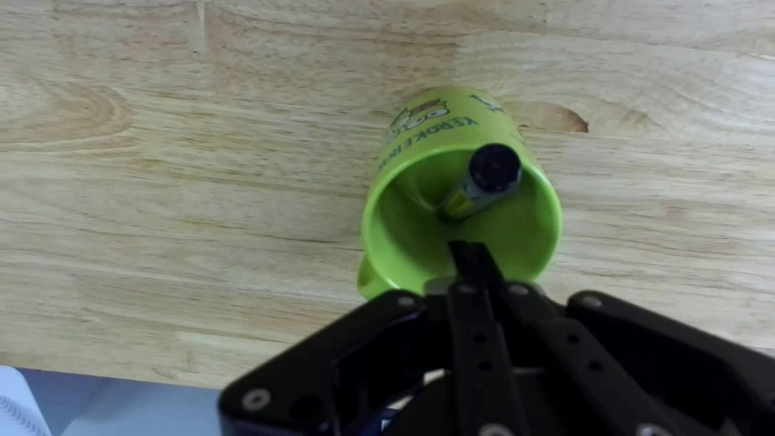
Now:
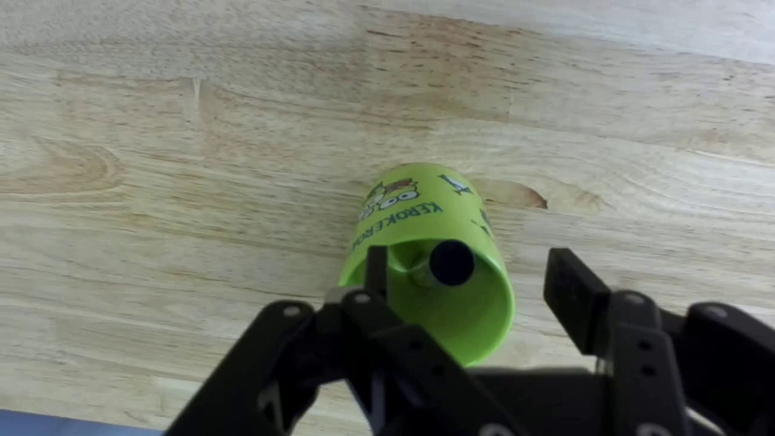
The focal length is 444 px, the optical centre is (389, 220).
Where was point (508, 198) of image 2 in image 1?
[545, 122]
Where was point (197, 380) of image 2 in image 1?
[222, 334]
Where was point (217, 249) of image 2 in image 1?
[234, 194]
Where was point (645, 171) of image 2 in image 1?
[701, 83]
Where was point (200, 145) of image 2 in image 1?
[209, 79]
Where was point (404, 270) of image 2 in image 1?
[431, 207]
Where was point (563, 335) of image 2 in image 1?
[604, 274]
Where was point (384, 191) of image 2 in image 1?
[410, 114]
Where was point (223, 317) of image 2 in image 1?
[244, 267]
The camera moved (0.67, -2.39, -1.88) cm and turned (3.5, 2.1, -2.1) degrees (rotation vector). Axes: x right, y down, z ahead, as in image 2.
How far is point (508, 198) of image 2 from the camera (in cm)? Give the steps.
Same point in image 1: (545, 122)
Lens distortion: small
With the camera's turn undone = (545, 122) rotated by (-3.5, -2.1, 2.1) degrees = (528, 156)
Disparity in y = 156 - 198 = -42 px
Pixels from centre = 156 - 220 = -64 px
Depth = (focal length × move down - pixels from centre × move ahead) / disparity = (444 × (-2.39) - (-64) × (-1.88)) / (-42) = (-1061.16 - 120.32) / (-42) = -1181.48 / (-42) = 28.1 cm
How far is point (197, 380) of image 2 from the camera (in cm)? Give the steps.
Same point in image 1: (222, 334)
Lens distortion: small
With the camera's turn undone = (222, 334) rotated by (-3.5, -2.1, 2.1) degrees = (195, 359)
Disparity in y = 359 - 380 = -21 px
Pixels from centre = 359 - 220 = 139 px
Depth = (focal length × move down - pixels from centre × move ahead) / disparity = (444 × (-2.39) - 139 × (-1.88)) / (-21) = (-1061.16 - (-261.32)) / (-21) = -799.84 / (-21) = 38.1 cm
